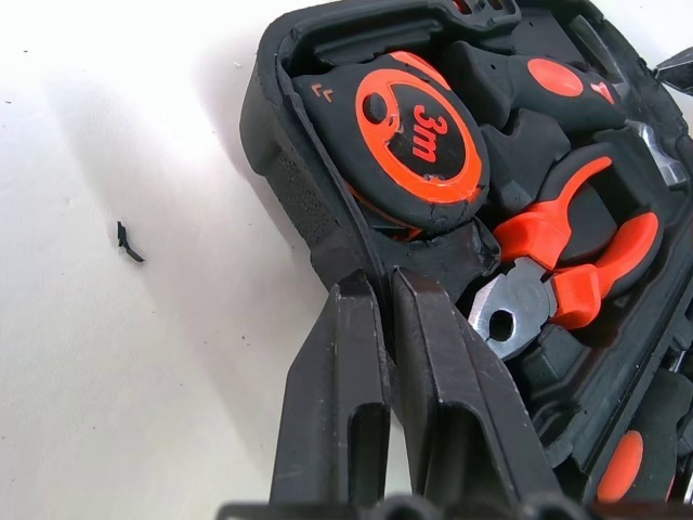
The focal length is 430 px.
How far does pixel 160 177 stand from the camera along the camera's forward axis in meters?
0.11

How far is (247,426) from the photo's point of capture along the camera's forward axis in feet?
0.34

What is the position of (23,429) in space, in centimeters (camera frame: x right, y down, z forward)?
(-6.5, 3.4, 8.5)

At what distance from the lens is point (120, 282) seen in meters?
0.10

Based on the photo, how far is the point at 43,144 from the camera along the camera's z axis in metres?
0.10

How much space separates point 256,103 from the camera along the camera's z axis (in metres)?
0.11

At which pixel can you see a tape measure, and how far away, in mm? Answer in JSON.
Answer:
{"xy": [417, 131], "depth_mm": 123}

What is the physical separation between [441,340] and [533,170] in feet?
0.34

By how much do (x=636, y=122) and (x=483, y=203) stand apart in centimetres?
12.2

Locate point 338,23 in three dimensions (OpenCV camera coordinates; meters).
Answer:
(-0.002, -0.067, 0.120)

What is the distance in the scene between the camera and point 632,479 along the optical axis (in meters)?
0.13

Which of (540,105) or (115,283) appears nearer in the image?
(115,283)

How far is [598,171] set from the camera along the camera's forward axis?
0.541 feet

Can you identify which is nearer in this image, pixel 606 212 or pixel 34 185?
pixel 34 185

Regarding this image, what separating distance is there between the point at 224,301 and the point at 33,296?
4.2 centimetres

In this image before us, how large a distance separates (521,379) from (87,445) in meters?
0.11

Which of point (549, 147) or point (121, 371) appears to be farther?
point (549, 147)

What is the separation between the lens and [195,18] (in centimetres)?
13.3
